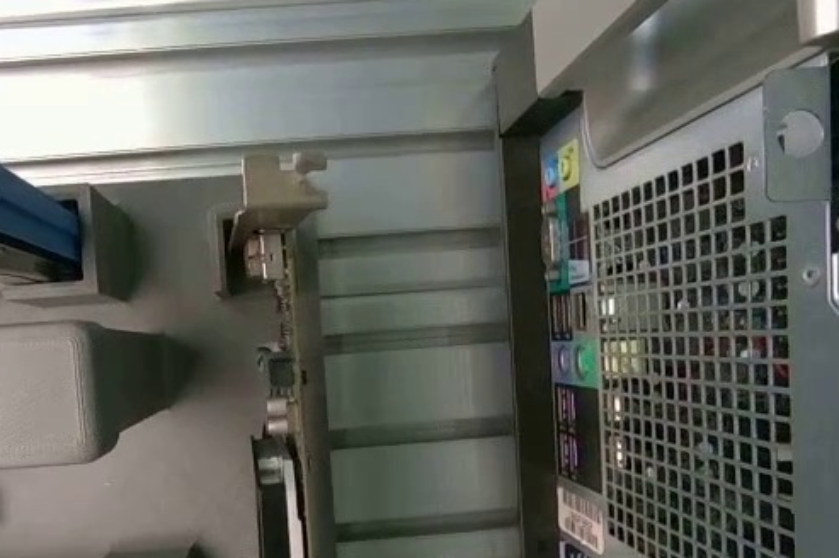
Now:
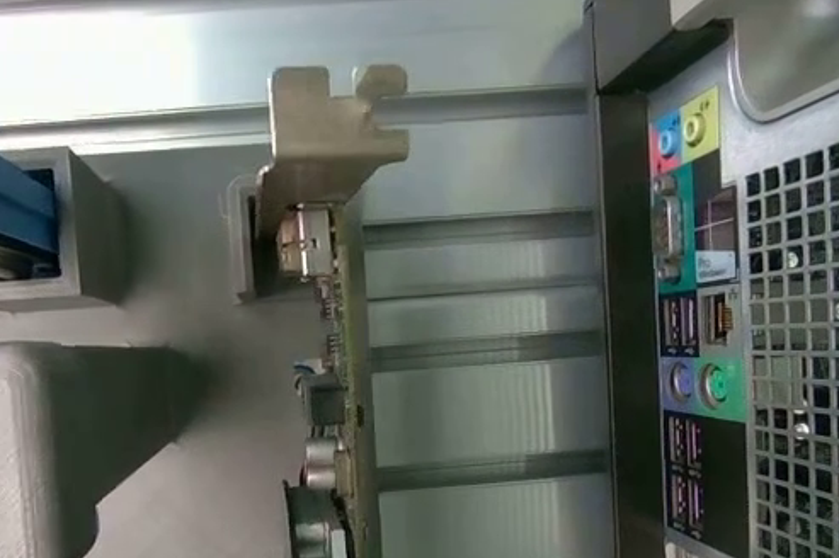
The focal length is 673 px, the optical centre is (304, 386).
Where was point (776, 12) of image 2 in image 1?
[608, 87]
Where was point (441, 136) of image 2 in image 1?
[382, 167]
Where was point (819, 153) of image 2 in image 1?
[628, 192]
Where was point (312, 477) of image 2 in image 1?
[271, 426]
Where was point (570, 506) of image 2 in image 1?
[486, 460]
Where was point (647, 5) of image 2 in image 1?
[526, 75]
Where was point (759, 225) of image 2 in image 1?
[601, 241]
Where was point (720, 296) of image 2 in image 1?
[582, 294]
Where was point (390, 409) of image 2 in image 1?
[342, 384]
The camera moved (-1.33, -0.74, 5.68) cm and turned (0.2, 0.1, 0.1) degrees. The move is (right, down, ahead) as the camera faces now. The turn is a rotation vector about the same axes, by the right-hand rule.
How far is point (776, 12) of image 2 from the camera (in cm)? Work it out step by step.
Same point in image 1: (608, 87)
Lens distortion: small
With the camera's turn undone = (608, 87) rotated by (-0.2, -0.1, -0.1) degrees = (606, 90)
Disparity in x = 606 − 776 = -170 px
Pixels from centre = 606 − 304 = 302 px
Depth = (focal length × move right − pixels from centre × move ahead) / disparity = (673 × (-1.33) − 302 × 5.68) / (-170) = (-895.09 − 1715.36) / (-170) = -2610.45 / (-170) = 15.4 cm
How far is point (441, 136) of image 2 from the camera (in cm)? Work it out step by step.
Same point in image 1: (382, 167)
Lens distortion: small
With the camera's turn undone = (382, 167) rotated by (-0.2, -0.1, -0.1) degrees = (380, 170)
Disparity in x = 380 − 441 = -61 px
Pixels from centre = 380 − 304 = 76 px
Depth = (focal length × move right − pixels from centre × move ahead) / disparity = (673 × (-1.33) − 76 × 5.68) / (-61) = (-895.09 − 431.68) / (-61) = -1326.77 / (-61) = 21.8 cm
